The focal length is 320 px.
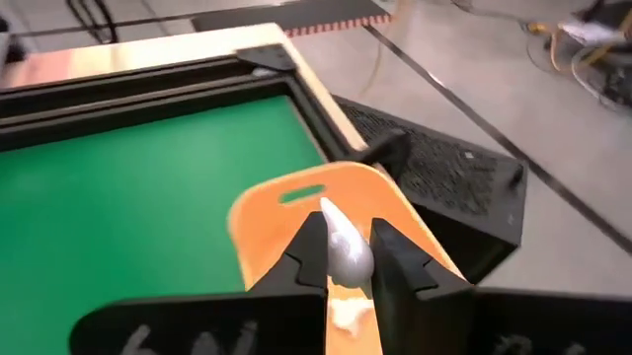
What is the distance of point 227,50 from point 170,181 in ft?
0.699

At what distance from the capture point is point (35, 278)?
0.702 feet

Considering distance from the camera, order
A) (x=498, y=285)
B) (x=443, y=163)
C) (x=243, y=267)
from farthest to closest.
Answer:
(x=498, y=285) > (x=443, y=163) > (x=243, y=267)

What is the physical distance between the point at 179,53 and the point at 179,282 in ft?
0.994

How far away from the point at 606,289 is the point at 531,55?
1702mm

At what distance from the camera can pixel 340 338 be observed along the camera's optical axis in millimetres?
191

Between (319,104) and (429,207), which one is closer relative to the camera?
(319,104)

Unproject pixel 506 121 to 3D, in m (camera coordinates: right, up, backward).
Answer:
(0.983, 0.302, -1.686)

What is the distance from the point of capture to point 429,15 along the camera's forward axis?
2553 mm

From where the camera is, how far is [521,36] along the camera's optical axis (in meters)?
2.360

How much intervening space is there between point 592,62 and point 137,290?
2.789 meters

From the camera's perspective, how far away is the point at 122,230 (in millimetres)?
242

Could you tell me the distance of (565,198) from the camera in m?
1.355

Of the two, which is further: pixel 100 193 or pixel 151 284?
pixel 100 193

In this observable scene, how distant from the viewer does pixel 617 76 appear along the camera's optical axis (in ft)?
6.281

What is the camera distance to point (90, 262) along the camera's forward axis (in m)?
0.224

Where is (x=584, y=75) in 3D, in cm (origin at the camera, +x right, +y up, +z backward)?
(167.5, 65.7, -201.6)

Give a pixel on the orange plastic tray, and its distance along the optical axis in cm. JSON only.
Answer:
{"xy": [268, 211], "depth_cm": 21.0}
